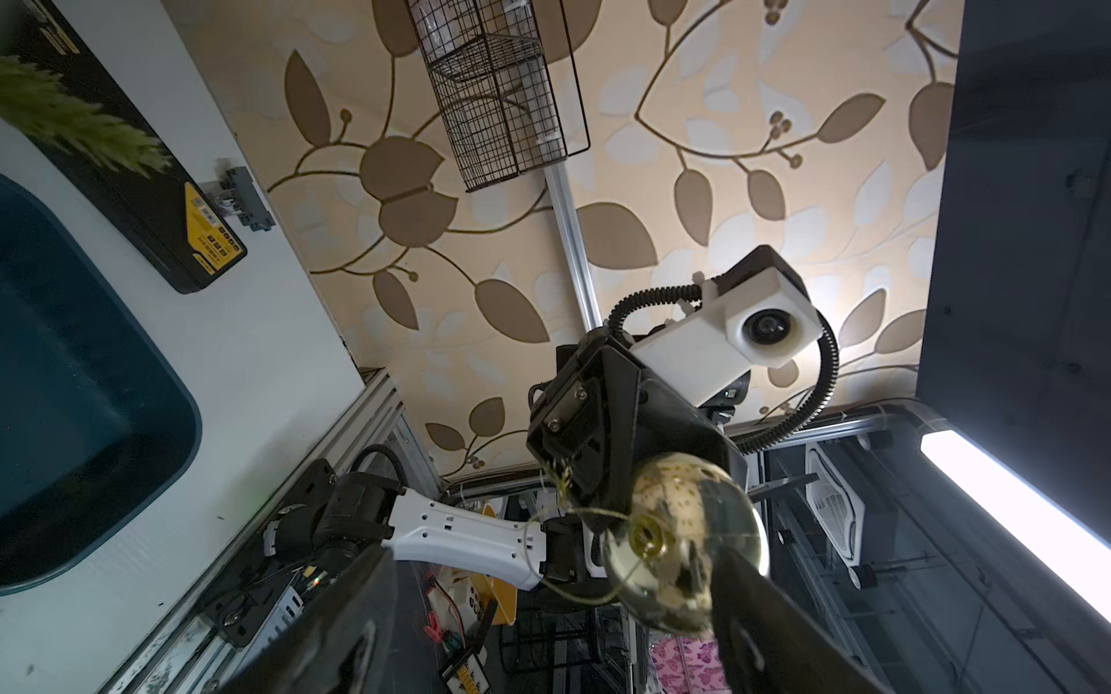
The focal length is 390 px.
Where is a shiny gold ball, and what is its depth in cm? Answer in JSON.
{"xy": [692, 514], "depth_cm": 13.2}
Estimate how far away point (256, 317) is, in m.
0.494
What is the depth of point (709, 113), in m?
0.530
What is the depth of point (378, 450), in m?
0.568
